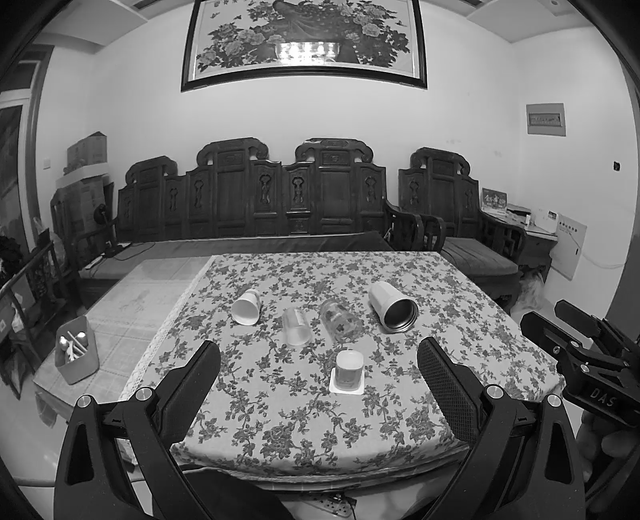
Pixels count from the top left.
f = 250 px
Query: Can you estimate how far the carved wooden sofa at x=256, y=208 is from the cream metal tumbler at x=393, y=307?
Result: 127.3 cm
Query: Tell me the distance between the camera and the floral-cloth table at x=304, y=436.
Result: 31.7 cm
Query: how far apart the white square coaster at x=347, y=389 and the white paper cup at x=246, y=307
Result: 30.0 cm
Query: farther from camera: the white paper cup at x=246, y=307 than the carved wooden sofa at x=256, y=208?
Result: nope
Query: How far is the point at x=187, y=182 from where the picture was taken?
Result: 149.9 cm
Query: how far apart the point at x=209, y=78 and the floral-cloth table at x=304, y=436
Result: 203.6 cm
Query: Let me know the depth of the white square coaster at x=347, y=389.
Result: 40.1 cm
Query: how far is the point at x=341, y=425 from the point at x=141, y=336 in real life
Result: 52.6 cm
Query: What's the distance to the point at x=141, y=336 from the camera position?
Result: 49.6 cm
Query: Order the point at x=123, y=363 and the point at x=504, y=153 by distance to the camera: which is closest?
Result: the point at x=123, y=363
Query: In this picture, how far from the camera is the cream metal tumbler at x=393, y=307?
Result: 56.6 cm
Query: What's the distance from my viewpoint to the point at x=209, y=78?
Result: 122.8 cm
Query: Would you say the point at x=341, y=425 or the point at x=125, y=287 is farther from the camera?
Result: the point at x=125, y=287
